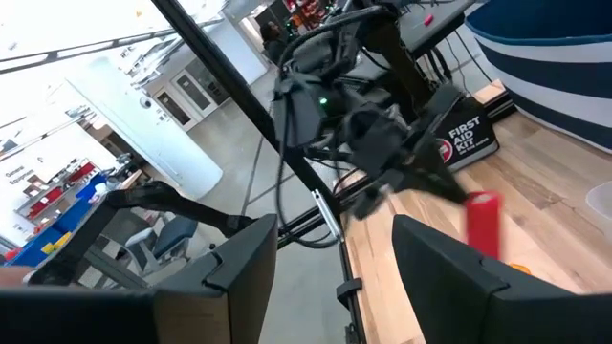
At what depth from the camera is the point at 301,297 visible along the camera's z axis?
2125mm

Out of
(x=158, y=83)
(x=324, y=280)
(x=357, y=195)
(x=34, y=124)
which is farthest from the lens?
(x=158, y=83)

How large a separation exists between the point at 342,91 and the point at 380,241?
459 millimetres

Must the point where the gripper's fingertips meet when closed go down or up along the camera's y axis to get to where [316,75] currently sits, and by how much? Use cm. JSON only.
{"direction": "up", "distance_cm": 12.6}

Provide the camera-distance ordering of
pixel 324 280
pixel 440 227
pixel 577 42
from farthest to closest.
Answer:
pixel 324 280, pixel 440 227, pixel 577 42

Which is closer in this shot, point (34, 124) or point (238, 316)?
point (238, 316)

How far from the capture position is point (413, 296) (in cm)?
9.0

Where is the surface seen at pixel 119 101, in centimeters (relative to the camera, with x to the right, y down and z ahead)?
(-259.1, -99.3, 423.6)

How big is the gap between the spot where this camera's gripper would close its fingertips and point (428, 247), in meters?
0.036

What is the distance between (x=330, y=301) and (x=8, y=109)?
5.273 meters

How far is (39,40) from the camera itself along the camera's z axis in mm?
3540

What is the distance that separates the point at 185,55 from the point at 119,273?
158.77 inches

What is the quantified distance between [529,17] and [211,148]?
5.536 m

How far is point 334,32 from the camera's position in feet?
1.220

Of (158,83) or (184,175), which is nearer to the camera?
(184,175)

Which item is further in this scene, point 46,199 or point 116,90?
point 46,199

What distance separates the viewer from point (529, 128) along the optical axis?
0.681m

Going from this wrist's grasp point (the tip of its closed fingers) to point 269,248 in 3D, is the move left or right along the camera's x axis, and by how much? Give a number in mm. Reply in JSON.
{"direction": "left", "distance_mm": 21}

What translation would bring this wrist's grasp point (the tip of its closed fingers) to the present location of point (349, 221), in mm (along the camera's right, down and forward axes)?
(106, 111, 729)

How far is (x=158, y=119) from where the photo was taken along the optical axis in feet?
14.857

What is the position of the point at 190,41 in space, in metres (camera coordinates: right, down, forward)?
(-0.246, -0.281, 0.654)

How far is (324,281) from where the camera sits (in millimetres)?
2110

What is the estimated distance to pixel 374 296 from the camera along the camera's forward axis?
1.996 feet

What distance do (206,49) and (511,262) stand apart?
0.705 meters

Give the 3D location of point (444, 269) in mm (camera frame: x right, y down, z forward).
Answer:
(33, 23, 73)

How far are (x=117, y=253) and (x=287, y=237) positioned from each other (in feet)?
10.415

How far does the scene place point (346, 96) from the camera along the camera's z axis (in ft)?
1.143
